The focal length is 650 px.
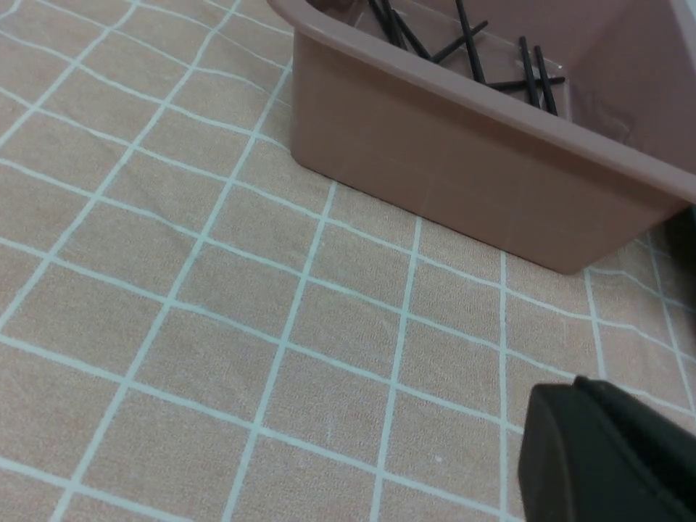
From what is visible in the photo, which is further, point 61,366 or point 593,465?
point 61,366

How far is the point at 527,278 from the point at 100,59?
0.793 ft

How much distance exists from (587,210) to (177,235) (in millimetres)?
178

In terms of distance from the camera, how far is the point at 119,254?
25.3 cm

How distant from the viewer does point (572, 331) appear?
0.315 m

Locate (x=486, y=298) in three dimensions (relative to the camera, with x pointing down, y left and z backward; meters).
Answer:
(0.018, -0.065, -0.310)

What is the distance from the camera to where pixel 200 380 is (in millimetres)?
229

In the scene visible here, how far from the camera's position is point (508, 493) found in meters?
0.243

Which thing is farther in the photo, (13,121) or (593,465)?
(13,121)

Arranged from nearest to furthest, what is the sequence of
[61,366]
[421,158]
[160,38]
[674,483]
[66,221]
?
[674,483] < [61,366] < [66,221] < [421,158] < [160,38]

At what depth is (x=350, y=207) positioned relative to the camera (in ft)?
1.046

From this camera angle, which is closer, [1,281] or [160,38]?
[1,281]

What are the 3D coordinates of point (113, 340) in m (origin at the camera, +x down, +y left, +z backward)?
(0.028, 0.083, -0.228)

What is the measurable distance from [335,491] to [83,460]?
0.268 feet

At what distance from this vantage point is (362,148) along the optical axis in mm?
302

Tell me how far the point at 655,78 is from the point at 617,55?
69 mm

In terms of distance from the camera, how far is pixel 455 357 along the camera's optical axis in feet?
0.914

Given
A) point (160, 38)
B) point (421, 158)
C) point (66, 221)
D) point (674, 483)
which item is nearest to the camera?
point (674, 483)

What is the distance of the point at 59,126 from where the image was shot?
289mm

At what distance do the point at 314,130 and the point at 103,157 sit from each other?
9.5 centimetres

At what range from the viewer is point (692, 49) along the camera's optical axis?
0.373 metres

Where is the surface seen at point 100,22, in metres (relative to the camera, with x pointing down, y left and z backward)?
(-0.130, 0.134, -0.353)

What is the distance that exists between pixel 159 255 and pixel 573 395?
18.8 centimetres
